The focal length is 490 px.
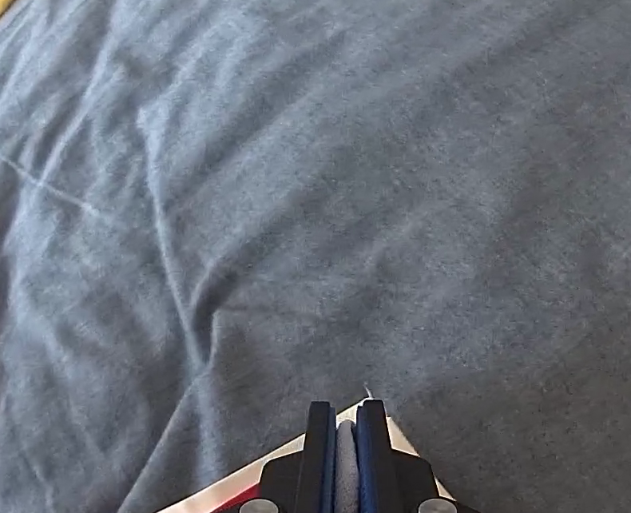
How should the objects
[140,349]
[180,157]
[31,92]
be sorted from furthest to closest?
[31,92] > [180,157] > [140,349]

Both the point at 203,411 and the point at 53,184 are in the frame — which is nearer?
the point at 203,411

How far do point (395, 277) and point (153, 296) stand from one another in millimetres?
107

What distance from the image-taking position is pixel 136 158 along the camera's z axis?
25.3cm

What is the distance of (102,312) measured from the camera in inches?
8.52

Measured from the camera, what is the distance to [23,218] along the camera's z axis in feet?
0.851

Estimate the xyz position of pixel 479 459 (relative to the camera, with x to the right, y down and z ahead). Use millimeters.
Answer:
(54, 67, 147)

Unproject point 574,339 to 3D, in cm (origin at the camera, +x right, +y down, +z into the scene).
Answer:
(9.0, 2.8, 15.2)

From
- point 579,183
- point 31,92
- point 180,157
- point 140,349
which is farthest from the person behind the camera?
point 31,92

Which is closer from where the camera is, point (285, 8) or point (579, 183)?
point (579, 183)

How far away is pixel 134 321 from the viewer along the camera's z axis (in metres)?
0.209

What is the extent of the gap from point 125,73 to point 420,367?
0.851ft

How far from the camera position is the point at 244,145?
9.17 inches

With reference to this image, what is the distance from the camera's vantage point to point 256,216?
0.698ft

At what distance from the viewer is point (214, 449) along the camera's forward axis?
0.585 ft

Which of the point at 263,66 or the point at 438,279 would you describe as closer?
the point at 438,279

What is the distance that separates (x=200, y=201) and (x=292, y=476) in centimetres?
16.0

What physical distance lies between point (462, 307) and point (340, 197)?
0.069 metres

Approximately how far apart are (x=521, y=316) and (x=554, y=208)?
0.047m

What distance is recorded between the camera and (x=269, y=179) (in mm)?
219

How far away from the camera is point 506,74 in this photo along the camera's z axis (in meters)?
0.209

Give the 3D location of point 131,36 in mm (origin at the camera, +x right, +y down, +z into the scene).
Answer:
(-133, -158, 309)

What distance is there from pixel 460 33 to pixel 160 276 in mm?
191
